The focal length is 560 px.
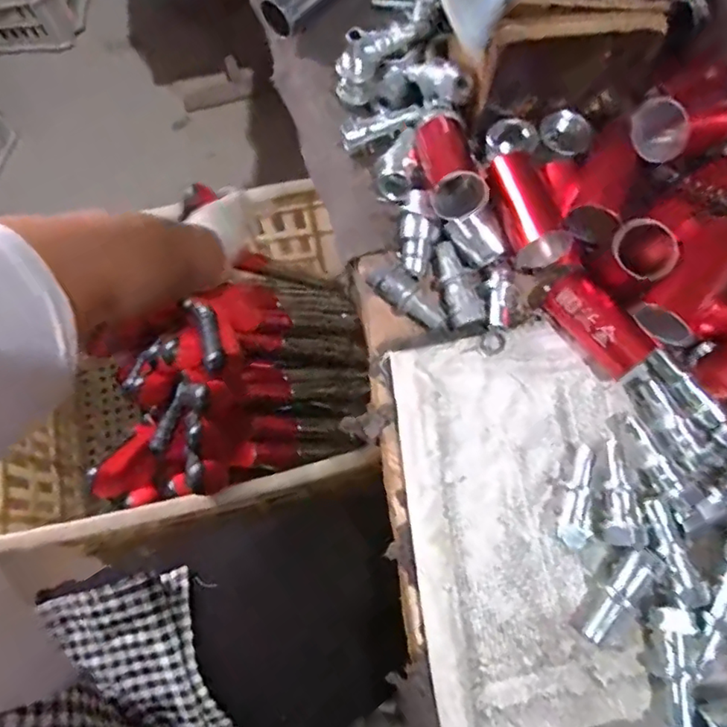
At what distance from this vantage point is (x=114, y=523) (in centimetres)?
57.3

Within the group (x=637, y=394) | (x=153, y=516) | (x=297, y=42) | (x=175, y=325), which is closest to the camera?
(x=637, y=394)

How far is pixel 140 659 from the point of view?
37.9cm

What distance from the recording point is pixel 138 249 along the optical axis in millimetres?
361

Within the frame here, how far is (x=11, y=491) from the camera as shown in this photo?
2.310 ft

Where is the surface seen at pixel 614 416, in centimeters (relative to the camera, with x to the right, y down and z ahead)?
(14.0, 2.9, 31.3)

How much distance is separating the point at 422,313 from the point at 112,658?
31.5 cm

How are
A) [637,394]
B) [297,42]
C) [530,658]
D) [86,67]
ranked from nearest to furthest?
[530,658] < [637,394] < [297,42] < [86,67]

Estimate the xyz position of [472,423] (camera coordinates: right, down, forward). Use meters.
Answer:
(0.061, 0.034, 0.313)

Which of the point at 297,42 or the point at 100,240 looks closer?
the point at 100,240

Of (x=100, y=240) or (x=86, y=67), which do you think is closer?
(x=100, y=240)

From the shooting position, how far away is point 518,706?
0.270 meters

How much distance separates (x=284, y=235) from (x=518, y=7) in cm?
54.4

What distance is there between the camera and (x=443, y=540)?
0.286 meters

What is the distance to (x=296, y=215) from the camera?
76.2 cm

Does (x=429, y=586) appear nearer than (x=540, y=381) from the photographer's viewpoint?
Yes

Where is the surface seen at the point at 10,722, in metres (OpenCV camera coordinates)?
(-0.128, 0.131, 0.204)

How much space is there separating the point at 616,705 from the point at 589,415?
14.3 cm

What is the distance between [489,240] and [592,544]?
0.172 meters

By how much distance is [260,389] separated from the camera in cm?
72.0

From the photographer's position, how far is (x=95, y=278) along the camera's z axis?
1.154ft

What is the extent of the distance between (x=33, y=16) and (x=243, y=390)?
3.277 ft

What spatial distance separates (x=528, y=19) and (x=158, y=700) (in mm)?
462
